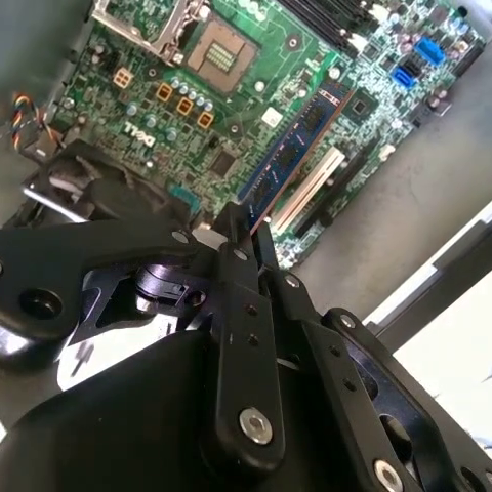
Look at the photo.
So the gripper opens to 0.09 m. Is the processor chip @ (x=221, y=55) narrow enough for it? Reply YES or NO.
YES
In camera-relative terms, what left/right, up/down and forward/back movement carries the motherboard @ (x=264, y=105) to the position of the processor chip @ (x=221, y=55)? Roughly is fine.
left: 0.03 m, then up: 0.03 m, then back: 0.02 m
